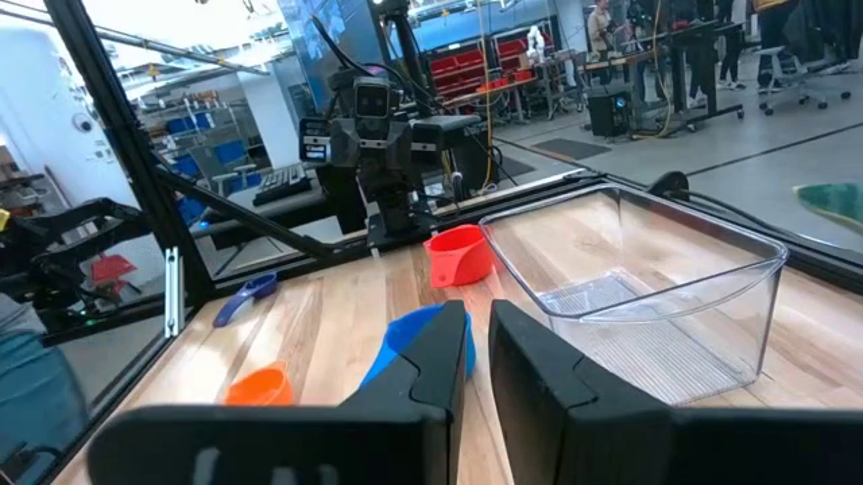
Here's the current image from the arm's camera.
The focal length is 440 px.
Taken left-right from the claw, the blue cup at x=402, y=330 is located 45 mm to the left.
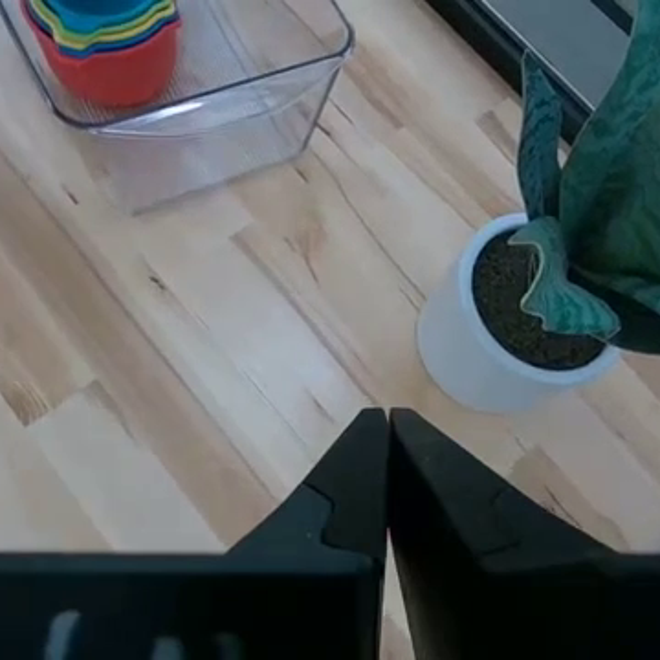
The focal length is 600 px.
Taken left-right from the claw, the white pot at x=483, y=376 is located 67 mm to the right.
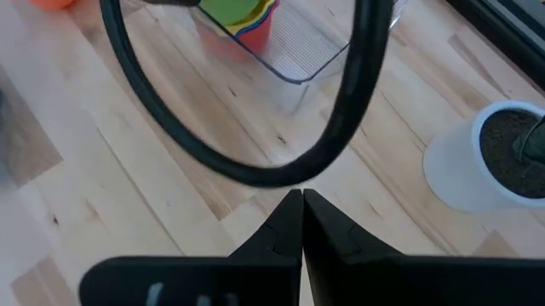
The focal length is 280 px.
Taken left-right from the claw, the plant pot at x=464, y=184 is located 162 mm to the right.
